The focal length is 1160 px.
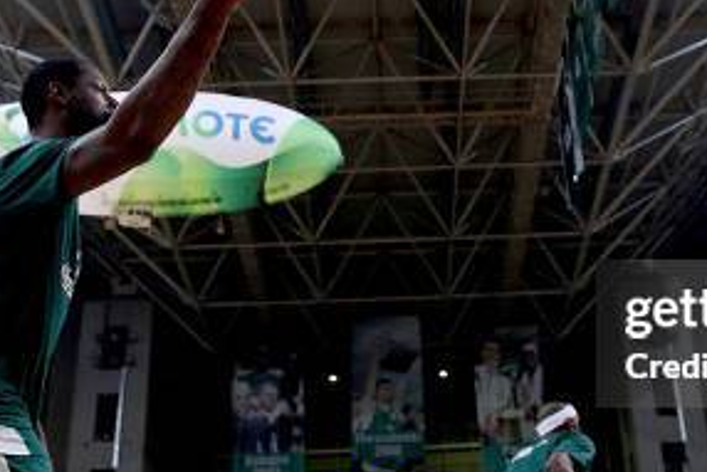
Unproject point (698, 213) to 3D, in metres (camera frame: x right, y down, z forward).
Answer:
(9.48, -0.60, 31.13)

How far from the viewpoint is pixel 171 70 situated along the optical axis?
2555 millimetres

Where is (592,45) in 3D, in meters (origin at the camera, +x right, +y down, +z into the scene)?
(3.02, -2.41, 14.36)

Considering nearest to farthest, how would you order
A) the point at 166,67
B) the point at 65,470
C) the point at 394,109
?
the point at 166,67 → the point at 394,109 → the point at 65,470

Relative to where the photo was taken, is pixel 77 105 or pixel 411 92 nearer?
pixel 77 105

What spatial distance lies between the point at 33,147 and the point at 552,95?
17.0 m

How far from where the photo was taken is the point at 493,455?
27.4m

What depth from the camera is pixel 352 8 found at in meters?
19.4

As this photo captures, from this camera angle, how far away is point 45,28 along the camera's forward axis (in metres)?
17.8

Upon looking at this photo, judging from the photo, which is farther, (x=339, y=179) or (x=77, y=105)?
(x=339, y=179)

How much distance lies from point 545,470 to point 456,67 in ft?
46.0

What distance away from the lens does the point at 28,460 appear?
267 centimetres

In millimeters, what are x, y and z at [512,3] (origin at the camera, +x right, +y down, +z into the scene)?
(2692, -3929, 19224)

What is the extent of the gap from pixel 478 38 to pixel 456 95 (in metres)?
2.11

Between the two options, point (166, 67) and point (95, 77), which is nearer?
point (166, 67)

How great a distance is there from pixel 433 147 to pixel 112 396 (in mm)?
11906

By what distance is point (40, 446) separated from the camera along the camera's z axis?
9.06 ft

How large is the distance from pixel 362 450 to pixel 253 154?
15077 mm

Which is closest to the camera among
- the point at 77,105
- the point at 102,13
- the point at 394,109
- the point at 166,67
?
the point at 166,67

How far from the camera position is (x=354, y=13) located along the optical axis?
64.2 feet

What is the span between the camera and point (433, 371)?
34169mm

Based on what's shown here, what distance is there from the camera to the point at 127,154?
2579 millimetres

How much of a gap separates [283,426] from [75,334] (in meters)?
7.37
